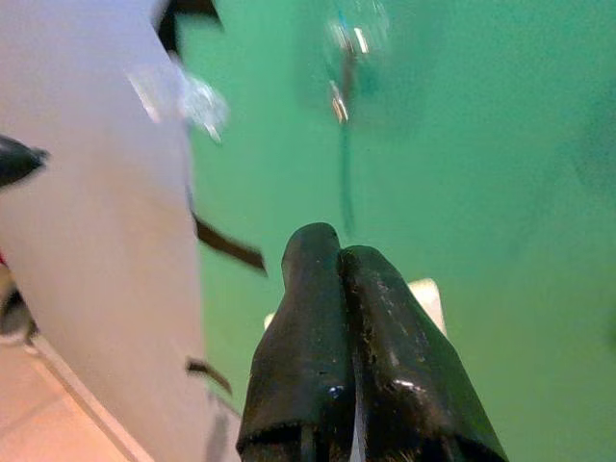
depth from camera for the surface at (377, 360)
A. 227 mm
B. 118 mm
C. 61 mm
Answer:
C. 61 mm
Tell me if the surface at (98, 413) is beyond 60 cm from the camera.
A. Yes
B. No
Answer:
A. Yes
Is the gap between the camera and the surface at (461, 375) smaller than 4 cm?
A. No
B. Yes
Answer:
A. No
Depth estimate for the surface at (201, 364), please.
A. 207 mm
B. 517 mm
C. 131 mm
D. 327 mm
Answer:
D. 327 mm
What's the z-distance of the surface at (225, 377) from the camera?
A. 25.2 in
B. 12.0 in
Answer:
B. 12.0 in
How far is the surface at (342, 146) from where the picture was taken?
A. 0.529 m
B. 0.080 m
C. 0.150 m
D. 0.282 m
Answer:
C. 0.150 m
